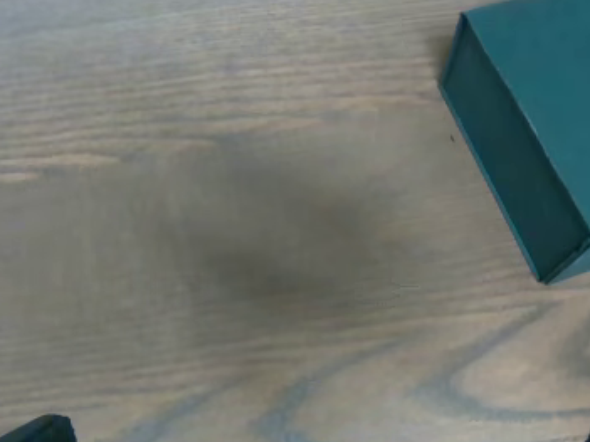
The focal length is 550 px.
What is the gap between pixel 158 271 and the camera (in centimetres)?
38.8

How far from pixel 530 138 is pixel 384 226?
11.6 centimetres

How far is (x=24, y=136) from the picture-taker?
438mm

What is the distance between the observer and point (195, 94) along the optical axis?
45.0cm

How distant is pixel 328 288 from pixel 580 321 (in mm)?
176

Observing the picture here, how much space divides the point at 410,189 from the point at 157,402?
0.233 metres

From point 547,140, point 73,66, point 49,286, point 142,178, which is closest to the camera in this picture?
point 547,140

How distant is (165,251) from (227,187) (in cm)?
6.6

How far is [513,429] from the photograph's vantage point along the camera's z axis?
335mm

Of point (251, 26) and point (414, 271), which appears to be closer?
point (414, 271)

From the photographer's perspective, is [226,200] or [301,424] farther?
[226,200]

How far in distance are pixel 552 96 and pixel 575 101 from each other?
15 millimetres

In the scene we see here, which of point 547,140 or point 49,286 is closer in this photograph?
point 547,140

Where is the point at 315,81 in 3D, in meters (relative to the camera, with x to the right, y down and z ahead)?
(0.017, -0.113, 0.452)

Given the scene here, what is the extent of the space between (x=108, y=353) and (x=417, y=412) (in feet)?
0.680

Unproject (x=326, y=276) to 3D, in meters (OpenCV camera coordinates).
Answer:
(0.023, 0.039, 0.382)

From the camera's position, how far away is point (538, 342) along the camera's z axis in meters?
0.357

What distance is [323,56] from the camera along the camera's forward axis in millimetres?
462

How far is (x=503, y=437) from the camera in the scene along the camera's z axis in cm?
33.2

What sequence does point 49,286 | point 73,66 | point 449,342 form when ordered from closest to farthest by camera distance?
point 449,342, point 49,286, point 73,66

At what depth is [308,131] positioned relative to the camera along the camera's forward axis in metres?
0.432

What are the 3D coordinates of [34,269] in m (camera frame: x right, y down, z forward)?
(-0.183, 0.035, 0.392)

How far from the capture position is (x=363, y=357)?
1.173ft
